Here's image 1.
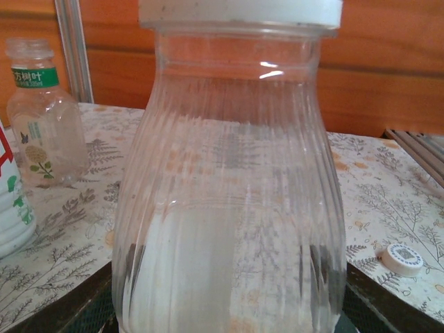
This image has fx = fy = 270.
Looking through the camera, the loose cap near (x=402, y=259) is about 24 centimetres away.
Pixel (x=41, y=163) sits 30 centimetres from the camera.
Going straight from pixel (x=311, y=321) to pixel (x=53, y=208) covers 30 centimetres.
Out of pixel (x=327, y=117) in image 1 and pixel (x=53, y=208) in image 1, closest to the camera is pixel (x=53, y=208) in image 1.
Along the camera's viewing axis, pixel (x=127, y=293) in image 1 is 7 centimetres out.
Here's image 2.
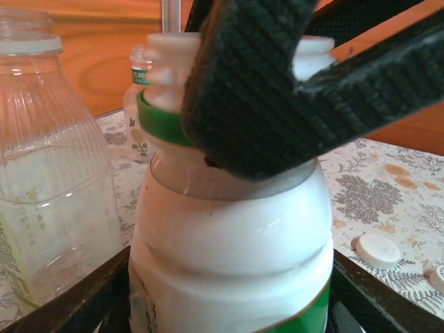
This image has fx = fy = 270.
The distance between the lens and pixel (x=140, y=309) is 7 centimetres.
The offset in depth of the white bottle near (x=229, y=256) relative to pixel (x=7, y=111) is -6 centimetres.
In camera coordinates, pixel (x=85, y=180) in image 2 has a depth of 14 centimetres.
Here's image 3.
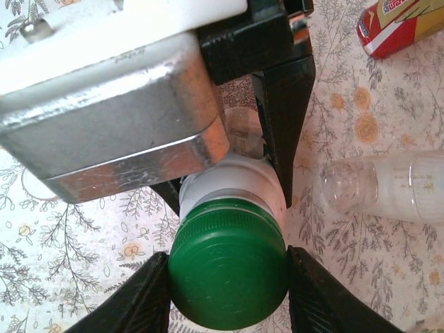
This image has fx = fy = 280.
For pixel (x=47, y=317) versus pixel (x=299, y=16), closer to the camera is pixel (x=299, y=16).
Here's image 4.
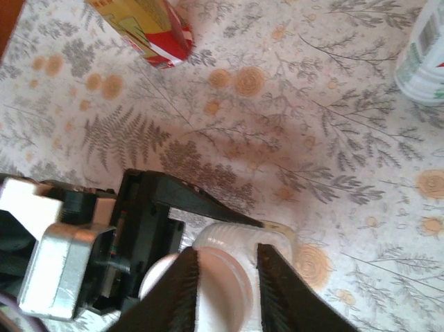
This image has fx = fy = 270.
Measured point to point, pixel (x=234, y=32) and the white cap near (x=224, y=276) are 33 centimetres apart.
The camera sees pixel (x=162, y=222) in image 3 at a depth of 28 centimetres.
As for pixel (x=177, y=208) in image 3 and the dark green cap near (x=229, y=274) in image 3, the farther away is pixel (x=177, y=208) in image 3.
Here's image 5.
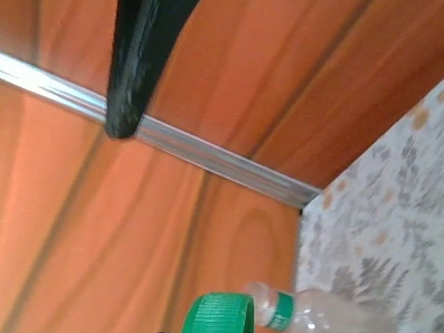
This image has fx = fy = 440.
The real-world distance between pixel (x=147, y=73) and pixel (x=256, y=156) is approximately 71 centimetres.
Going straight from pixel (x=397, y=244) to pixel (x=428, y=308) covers 10 centimetres.
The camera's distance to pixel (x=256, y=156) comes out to 81 centimetres.
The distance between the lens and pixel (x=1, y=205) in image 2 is 12 centimetres.
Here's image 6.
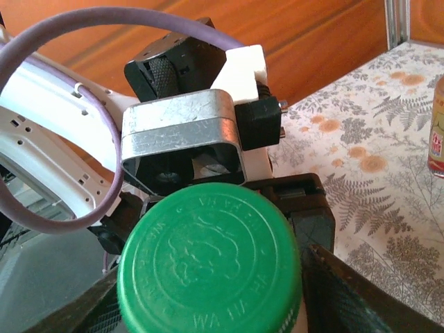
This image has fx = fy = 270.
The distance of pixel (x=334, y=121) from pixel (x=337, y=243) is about 30 centimetres.
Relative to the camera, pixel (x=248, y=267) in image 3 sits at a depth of 8 centimetres.
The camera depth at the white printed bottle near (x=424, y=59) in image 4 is 20 centimetres.
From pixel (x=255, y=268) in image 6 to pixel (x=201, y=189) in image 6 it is 3 centimetres.
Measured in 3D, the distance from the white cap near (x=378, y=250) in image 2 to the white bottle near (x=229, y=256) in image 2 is 27 centimetres.
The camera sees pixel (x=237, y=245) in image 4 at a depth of 15 centimetres.
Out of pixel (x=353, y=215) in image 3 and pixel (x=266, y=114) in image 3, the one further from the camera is pixel (x=353, y=215) in image 3.
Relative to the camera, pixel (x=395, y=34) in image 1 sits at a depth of 52 centimetres.
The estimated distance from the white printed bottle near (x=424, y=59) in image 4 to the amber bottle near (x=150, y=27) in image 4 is 26 centimetres.
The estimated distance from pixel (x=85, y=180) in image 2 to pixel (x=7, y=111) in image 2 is 5 centimetres.
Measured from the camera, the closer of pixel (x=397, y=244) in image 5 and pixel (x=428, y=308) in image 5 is pixel (x=428, y=308) in image 5.
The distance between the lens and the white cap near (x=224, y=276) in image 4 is 10 centimetres.
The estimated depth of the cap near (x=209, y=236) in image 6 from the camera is 7 centimetres.
